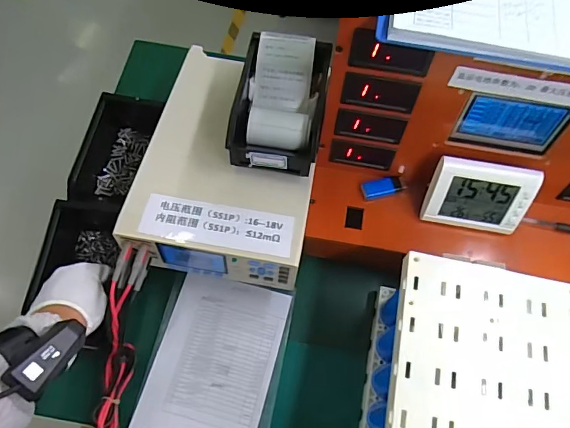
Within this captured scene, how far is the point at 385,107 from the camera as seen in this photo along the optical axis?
47.6cm

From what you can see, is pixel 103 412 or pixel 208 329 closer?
pixel 103 412

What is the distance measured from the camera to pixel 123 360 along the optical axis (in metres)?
0.526

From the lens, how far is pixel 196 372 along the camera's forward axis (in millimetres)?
555

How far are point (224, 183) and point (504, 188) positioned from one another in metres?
0.331

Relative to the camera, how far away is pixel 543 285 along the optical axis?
1.469 feet

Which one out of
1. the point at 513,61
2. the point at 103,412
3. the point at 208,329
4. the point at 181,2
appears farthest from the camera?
the point at 181,2

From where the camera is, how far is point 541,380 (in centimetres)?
40.6

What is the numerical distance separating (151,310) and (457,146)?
1.453ft

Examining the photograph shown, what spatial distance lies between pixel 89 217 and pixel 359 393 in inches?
17.33

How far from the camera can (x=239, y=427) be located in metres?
0.530

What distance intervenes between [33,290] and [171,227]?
18.5 centimetres

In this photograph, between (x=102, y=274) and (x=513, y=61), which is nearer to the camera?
(x=513, y=61)

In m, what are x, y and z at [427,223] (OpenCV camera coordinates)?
(0.184, 0.012, 0.560)

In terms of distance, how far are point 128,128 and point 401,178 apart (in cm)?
42.9

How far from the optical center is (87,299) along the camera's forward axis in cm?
49.6

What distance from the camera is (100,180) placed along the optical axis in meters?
0.650

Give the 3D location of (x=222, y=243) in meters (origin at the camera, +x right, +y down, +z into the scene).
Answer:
(-0.070, 0.034, 0.491)

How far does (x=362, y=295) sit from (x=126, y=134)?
17.22 inches

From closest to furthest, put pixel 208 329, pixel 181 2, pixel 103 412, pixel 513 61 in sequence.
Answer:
1. pixel 513 61
2. pixel 103 412
3. pixel 208 329
4. pixel 181 2

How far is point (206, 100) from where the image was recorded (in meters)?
0.606

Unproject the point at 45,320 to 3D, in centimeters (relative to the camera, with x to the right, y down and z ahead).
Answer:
(-23.7, 10.5, 42.9)

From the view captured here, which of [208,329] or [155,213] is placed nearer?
[155,213]
